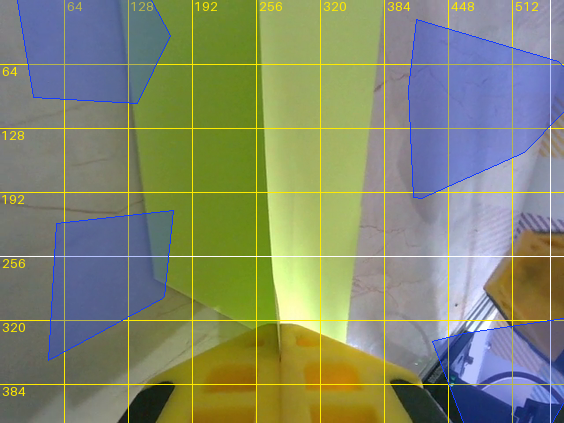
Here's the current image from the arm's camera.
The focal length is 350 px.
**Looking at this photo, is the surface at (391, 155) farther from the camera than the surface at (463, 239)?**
no

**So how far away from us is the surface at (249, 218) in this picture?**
approximately 8.3 centimeters

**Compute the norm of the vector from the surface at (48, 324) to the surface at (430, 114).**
approximately 18.7 centimeters

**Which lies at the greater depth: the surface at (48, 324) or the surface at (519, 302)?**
the surface at (519, 302)

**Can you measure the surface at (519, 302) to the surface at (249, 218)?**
approximately 13.3 centimeters

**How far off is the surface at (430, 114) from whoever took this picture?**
approximately 18.3 centimeters

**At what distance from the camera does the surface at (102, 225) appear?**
approximately 7.6 centimeters

